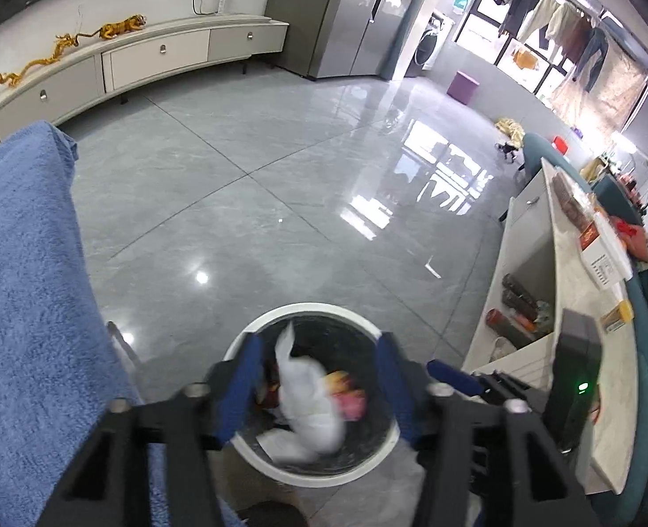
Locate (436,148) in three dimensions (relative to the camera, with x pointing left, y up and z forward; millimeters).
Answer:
(-689, 703, 1452)

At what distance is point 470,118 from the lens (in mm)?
2321

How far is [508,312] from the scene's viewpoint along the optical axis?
2.127 ft

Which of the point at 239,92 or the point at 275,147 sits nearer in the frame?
the point at 275,147

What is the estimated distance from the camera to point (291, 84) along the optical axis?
1.44 metres

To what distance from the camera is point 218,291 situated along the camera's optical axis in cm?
62.2

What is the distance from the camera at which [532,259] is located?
2.078ft

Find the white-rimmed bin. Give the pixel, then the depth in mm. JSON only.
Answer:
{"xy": [252, 453], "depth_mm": 245}

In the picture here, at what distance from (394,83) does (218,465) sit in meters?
2.81

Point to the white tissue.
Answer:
[309,407]

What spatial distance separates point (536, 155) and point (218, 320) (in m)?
2.15

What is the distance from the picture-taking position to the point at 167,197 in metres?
0.73

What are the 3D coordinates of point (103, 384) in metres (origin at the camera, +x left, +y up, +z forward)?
(0.118, -0.065, 0.099)

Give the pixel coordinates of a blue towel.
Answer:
[21, 278]

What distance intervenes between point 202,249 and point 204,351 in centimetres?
27.4

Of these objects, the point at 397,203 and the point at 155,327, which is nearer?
the point at 155,327

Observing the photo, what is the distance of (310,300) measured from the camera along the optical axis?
2.219ft

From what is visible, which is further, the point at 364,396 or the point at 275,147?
the point at 275,147

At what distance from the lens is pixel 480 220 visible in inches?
44.78

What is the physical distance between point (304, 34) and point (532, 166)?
174.5cm
